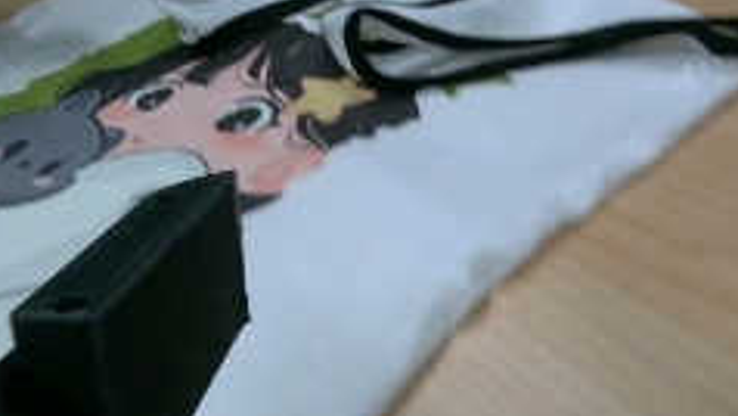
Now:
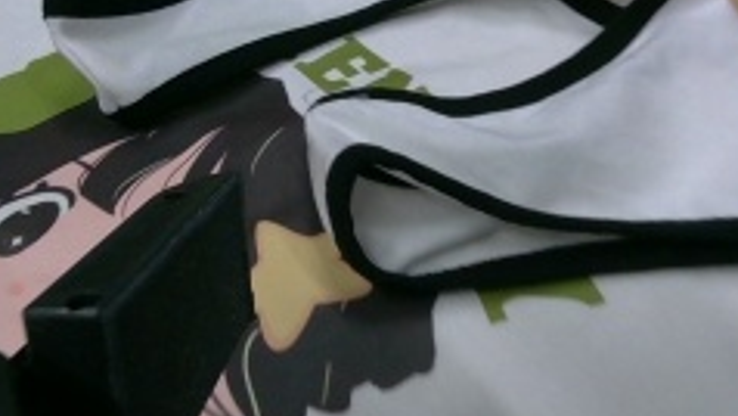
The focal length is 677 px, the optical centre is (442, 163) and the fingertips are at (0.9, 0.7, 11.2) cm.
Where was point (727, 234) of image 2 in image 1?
[581, 43]
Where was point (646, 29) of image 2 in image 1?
out of view
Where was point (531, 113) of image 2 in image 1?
[457, 2]
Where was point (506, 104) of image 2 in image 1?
[441, 2]
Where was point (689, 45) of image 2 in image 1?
out of view
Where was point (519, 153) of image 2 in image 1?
[453, 16]
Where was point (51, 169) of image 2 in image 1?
[161, 74]
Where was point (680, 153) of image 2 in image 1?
[551, 10]
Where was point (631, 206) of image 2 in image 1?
[525, 34]
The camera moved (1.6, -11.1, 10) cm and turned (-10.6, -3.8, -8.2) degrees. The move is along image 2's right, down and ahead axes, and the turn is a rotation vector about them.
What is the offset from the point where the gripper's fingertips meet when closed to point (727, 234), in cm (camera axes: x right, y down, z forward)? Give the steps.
Same point in image 1: (581, 43)
Lens distortion: small
With the camera's turn undone = (581, 43) rotated by (10.6, 3.8, 8.2) degrees = (663, -69)
Disparity in y = -69 - 234 = -303 px
Pixels from centre = -69 - 163 = -232 px
Depth = (focal length * move down - pixels from centre * move ahead) / disparity = (677 * (-11.1) - (-232) * 10) / (-303) = (-7514.7 - (-2320)) / (-303) = -5194.7 / (-303) = 17.1 cm
Right of the camera = (x - centre x) * depth / focal length = (727 - 442) * 17.1 / 677 = 7.2 cm
Down from the camera = (y - centre y) * depth / focal length = (234 - 163) * 17.1 / 677 = 1.8 cm
Offset = (right, down, depth) - fingertips = (7.2, 1.8, 17.1) - (0.9, 0.7, 11.2) = (6.3, 1.1, 5.9) cm
Between the fingers? no
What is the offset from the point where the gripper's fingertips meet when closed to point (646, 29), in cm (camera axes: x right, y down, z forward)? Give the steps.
Same point in image 1: out of view, so can't triangulate
Depth by eye ~ 20.5 cm
Right of the camera = (x - centre x) * depth / focal length = (646 - 442) * 20.5 / 677 = 6.2 cm
Down from the camera = (y - centre y) * depth / focal length = (29 - 163) * 20.5 / 677 = -4.1 cm
Offset = (right, down, depth) - fingertips = (6.2, -4.1, 20.5) - (0.9, 0.7, 11.2) = (5.3, -4.8, 9.3) cm
Between the fingers? no
